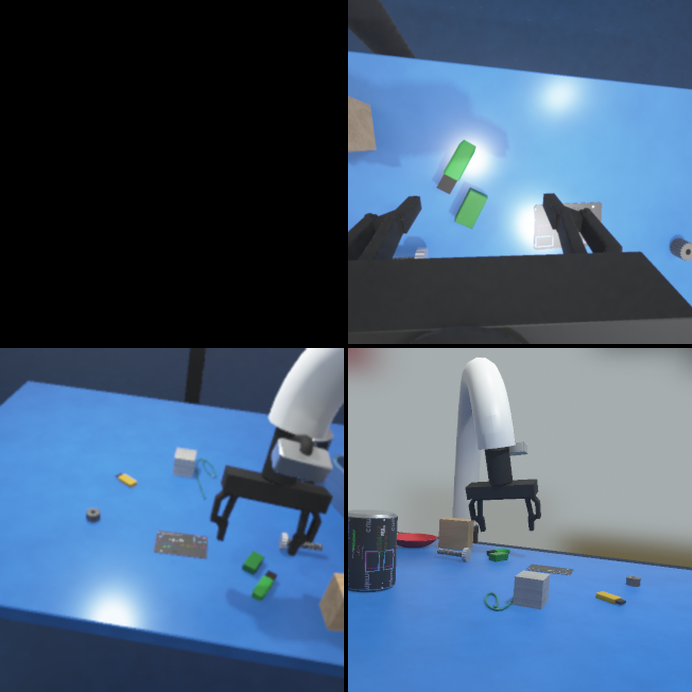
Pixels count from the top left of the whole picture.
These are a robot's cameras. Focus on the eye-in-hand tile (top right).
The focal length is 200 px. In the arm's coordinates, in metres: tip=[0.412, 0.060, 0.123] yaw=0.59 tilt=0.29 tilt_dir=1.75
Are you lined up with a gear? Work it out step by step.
Gear: pixel (682, 249)
Spot straight below the gripper: (479, 186)
Offset right in the picture ≈ 0.252 m
Offset up in the picture ≈ -0.088 m
Picture right, in the arm's axes = (cos(yaw), sin(yaw)) = (cos(0.59), sin(0.59)) = (0.831, 0.556)
Picture up, in the arm's axes = (-sin(yaw), cos(yaw)) = (-0.556, 0.831)
Move = offset right * picture right + offset up * picture up = 0.252 * (0.831, 0.556) + (-0.088) * (-0.556, 0.831) = (0.258, 0.067) m
Target = tip + move = (0.412, 0.060) + (0.258, 0.067) = (0.670, 0.127) m
Length of the move = sqrt(0.258^2 + 0.067^2) = 0.267 m
Lined up (within 0.02 m)? 0.267 >= 0.02, so no
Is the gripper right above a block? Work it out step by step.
Block: pixel (471, 208)
Spot straight below the gripper: (479, 186)
Offset right in the picture ≈ -0.010 m
Offset up in the picture ≈ -0.020 m
Picture right, in the arm's axes = (cos(yaw), sin(yaw)) = (cos(0.59), sin(0.59)) = (0.831, 0.556)
Picture up, in the arm's axes = (-sin(yaw), cos(yaw)) = (-0.556, 0.831)
Move = offset right * picture right + offset up * picture up = -0.010 * (0.831, 0.556) + (-0.020) * (-0.556, 0.831) = (0.003, -0.022) m
Target = tip + move = (0.412, 0.060) + (0.003, -0.022) = (0.415, 0.038) m
Length of the move = sqrt(0.003^2 + (-0.022)^2) = 0.022 m
Lined up (within 0.02 m)? 0.022 >= 0.02, so no
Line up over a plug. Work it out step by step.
Plug: pixel (456, 166)
Spot straight below the gripper: (479, 186)
Offset right in the picture ≈ -0.024 m
Offset up in the picture ≈ 0.024 m
Picture right, in the arm's axes = (cos(yaw), sin(yaw)) = (cos(0.59), sin(0.59)) = (0.831, 0.556)
Picture up, in the arm's axes = (-sin(yaw), cos(yaw)) = (-0.556, 0.831)
Move = offset right * picture right + offset up * picture up = -0.024 * (0.831, 0.556) + 0.024 * (-0.556, 0.831) = (-0.033, 0.007) m
Target = tip + move = (0.412, 0.060) + (-0.033, 0.007) = (0.379, 0.067) m
Length of the move = sqrt((-0.033)^2 + 0.007^2) = 0.034 m
Already lined up (within 0.02 m)? 0.034 >= 0.02, so no
